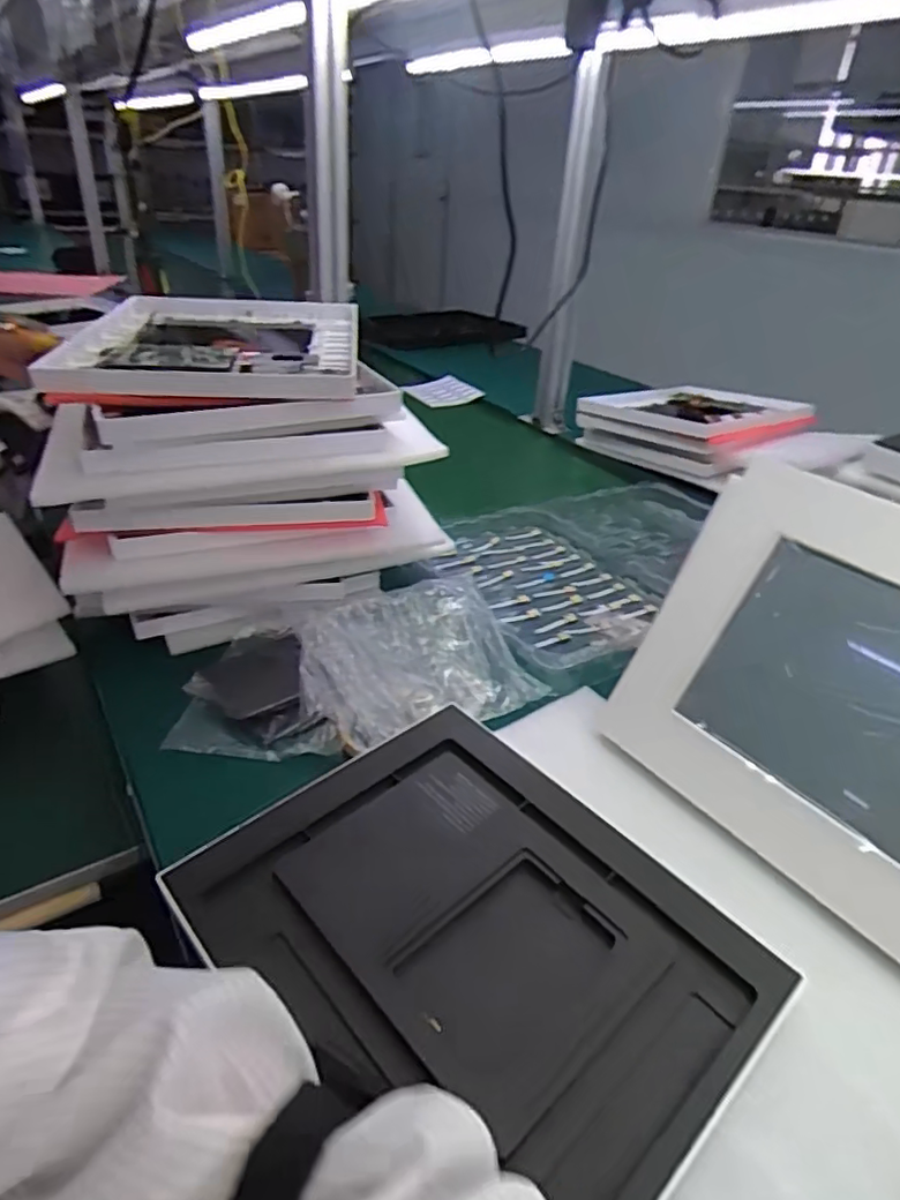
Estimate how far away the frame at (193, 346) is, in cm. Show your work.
Edge pixels: (30, 367), (358, 379)
True size ≈ 31.9 cm
Size in the image = √((358 - 30)² + (379 - 367)²) = 328 px
Focal length ≈ 680 px
Depth = focal length · true size / size in the image = 680 · 31.9 / 328 = 66.1 cm
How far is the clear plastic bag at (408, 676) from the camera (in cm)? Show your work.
Edge pixels: (302, 700), (507, 643)
True size ≈ 18.8 cm
Size in the image = √((507 - 302)² + (700 - 643)²) = 213 px
Depth = focal length · true size / size in the image = 680 · 18.8 / 213 = 60.0 cm
